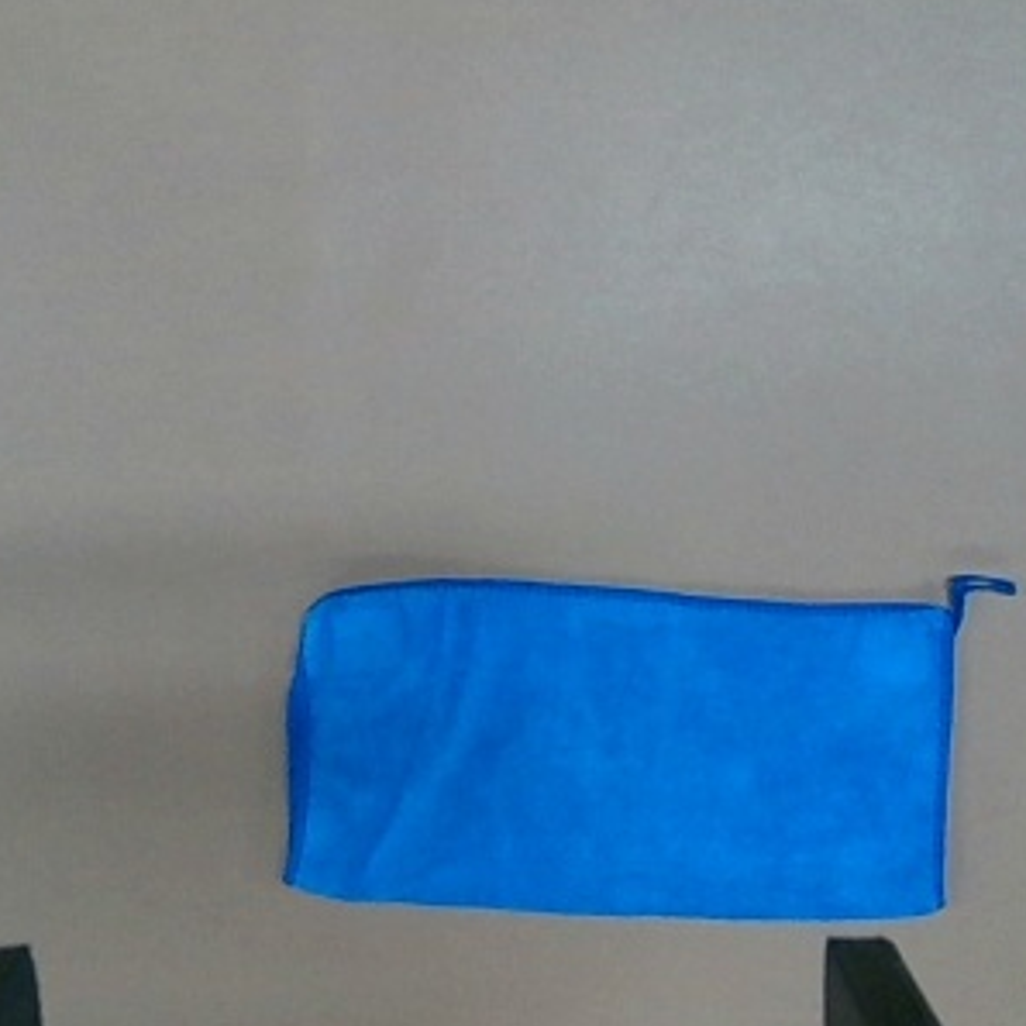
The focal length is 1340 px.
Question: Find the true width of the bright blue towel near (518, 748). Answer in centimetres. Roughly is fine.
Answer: 15 cm

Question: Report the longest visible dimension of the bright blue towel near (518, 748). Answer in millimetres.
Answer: 298 mm

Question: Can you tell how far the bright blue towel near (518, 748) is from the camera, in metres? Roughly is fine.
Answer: 0.61 m

